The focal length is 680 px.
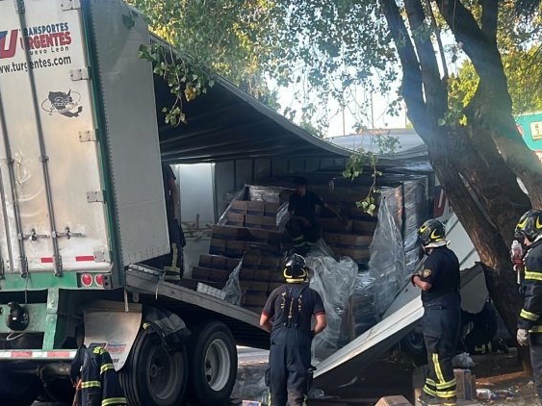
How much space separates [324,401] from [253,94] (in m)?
3.64

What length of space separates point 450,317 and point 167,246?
9.49 ft

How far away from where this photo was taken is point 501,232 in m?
7.50

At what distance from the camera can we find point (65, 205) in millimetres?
6175

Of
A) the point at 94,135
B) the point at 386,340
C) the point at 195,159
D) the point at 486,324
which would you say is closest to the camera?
the point at 94,135

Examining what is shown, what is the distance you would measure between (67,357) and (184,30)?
131 inches

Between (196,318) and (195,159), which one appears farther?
(195,159)

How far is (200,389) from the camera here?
7.40 m

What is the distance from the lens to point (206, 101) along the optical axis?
7970 mm

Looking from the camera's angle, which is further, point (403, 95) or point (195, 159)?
point (195, 159)

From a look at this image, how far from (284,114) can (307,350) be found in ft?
8.36

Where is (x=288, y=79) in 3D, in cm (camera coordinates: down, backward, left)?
(-129, -715, -18)

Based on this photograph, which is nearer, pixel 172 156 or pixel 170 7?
pixel 170 7

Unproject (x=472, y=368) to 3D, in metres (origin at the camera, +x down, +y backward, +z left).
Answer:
(2.23, -9.26, -2.70)

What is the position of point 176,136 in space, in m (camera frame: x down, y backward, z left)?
(-0.92, -9.36, 1.30)

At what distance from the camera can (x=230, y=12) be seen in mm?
6757

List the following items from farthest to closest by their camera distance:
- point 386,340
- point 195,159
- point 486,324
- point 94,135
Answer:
point 195,159 → point 486,324 → point 386,340 → point 94,135

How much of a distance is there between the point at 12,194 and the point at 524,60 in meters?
6.94

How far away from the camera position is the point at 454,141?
24.4 ft

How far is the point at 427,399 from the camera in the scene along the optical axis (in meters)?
6.85

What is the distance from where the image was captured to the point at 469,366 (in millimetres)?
9166

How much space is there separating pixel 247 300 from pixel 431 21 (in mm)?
4478

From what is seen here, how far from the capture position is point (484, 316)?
33.0 ft
